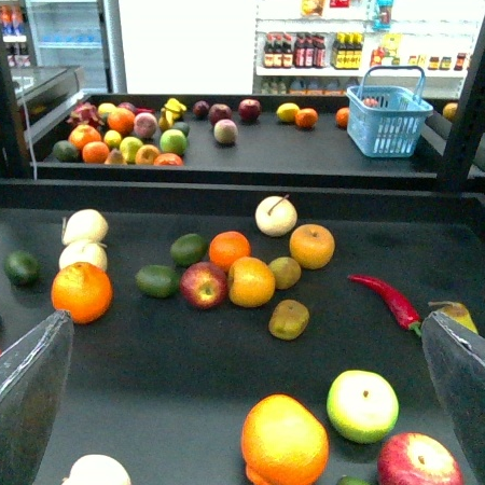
Query: With the red chilli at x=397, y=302 as the goal, is the required motion of the blushed orange fruit at x=285, y=441 to the left or to the right in the image?
Result: right
Query: Please state whether the lemon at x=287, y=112 is down or up from the red chilli in the image frame.
Result: up
Query: I need to know whether the green-white apple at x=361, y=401 is narrow enough for fingers that open to 160 millimeters. Is it? Answer yes or no.
Result: yes
Query: In the picture, would the green-white apple be moved right or left to get to the blushed orange fruit at x=285, y=441?
Result: left
